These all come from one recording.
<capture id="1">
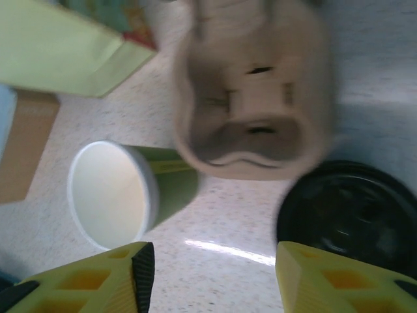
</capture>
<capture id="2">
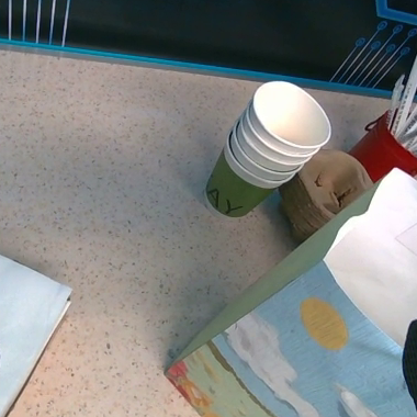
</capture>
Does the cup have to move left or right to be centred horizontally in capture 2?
left
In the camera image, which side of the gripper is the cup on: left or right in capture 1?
left
